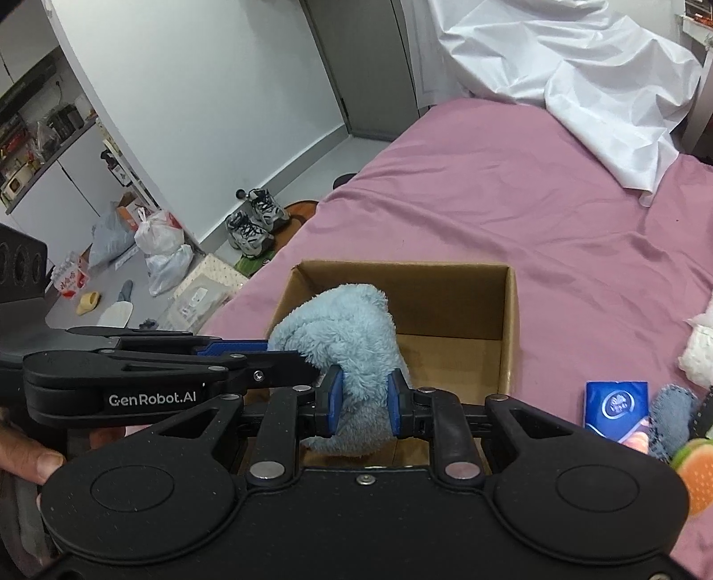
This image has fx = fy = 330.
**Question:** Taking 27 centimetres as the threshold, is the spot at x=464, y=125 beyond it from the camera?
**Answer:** Yes.

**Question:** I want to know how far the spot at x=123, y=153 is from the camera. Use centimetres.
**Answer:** 93.2 centimetres.

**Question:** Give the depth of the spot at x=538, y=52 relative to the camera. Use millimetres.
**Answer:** 476 millimetres.

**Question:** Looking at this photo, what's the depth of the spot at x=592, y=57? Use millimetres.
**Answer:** 412 millimetres.

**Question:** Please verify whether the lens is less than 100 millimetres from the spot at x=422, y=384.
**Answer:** No.

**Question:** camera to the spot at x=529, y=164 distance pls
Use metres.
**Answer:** 0.381 metres.

